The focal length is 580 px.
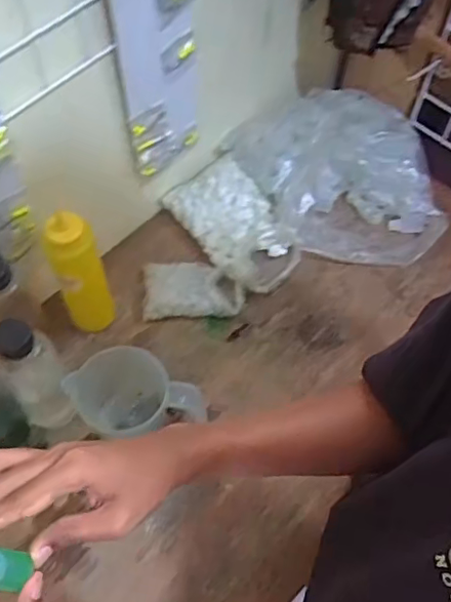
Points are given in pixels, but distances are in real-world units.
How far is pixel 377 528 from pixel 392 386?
121 millimetres

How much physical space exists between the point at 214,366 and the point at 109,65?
36.8 centimetres

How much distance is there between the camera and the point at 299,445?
431 mm

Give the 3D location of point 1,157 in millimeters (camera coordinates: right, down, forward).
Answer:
(-212, -133, 550)

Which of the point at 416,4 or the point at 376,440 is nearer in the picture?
the point at 376,440

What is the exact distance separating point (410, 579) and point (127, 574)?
39.8 centimetres

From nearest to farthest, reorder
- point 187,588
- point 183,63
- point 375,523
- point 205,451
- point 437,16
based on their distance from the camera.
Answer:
point 375,523 < point 205,451 < point 187,588 < point 183,63 < point 437,16

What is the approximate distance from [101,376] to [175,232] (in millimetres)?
272

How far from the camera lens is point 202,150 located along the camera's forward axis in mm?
905

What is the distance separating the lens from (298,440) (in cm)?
43.1

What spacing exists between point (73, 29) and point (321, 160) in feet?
1.25

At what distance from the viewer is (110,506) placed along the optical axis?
35.5 centimetres

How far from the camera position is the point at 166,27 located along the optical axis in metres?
0.64

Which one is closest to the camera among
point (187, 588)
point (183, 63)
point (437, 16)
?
point (187, 588)

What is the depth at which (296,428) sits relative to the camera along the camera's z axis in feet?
1.43

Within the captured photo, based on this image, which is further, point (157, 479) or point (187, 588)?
point (187, 588)

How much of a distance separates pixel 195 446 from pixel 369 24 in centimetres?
56.5

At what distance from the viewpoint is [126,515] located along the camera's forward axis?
359mm

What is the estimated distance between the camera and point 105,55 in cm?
62.7

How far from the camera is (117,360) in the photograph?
2.120 ft

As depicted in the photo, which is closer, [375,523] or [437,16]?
[375,523]

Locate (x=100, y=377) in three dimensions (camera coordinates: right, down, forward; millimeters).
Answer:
(-142, 88, 644)

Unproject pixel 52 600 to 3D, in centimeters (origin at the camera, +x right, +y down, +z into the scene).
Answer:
(-18.6, 32.2, 58.1)
